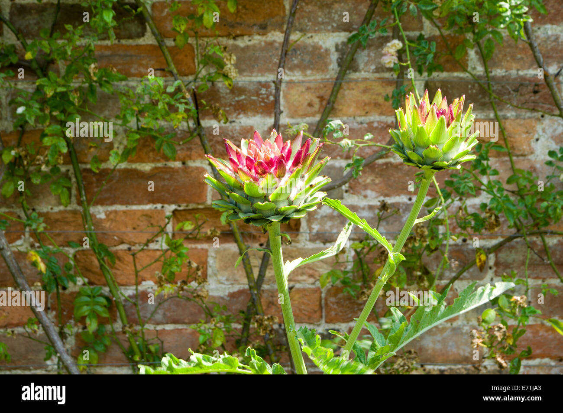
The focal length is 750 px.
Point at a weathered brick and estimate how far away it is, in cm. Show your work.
Pixel: (128, 268)
Opposite edges: (79, 268), (206, 262)
Size in the image = sqrt((206 - 79)**2 + (268 - 262)**2) = 127 px
Actual size ~ 22.0 cm
Depth = focal length * actual size / size in the image = 750 * 22.0 / 127 = 129.9 cm
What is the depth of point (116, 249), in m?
1.300
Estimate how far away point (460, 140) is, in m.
0.608
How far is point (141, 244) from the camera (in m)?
1.297
